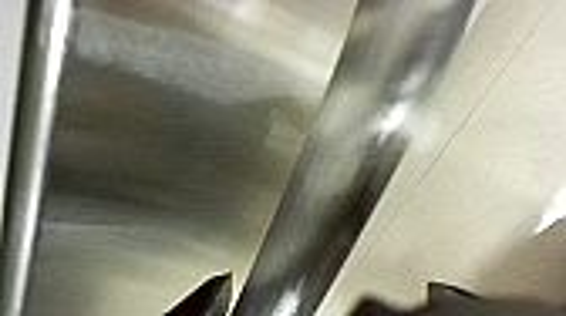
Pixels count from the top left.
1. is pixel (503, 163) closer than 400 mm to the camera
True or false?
False.
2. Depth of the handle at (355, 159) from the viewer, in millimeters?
Approximately 141 mm.
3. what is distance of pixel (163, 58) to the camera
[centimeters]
Approximately 15.4 cm.
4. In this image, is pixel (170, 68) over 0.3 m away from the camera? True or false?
False.
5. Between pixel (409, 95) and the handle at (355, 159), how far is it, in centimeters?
Approximately 3.7 cm.
